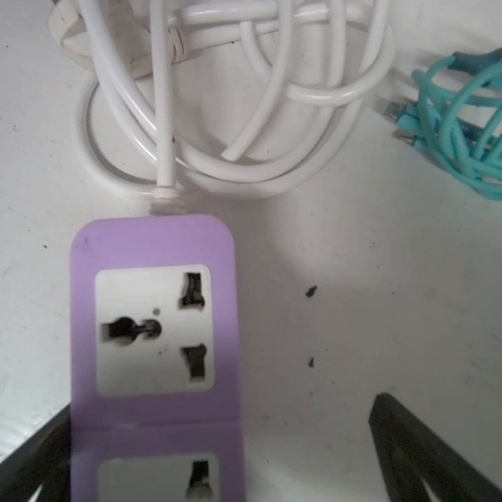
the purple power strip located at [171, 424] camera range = 8.0cm.
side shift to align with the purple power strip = Left: 1.8cm.
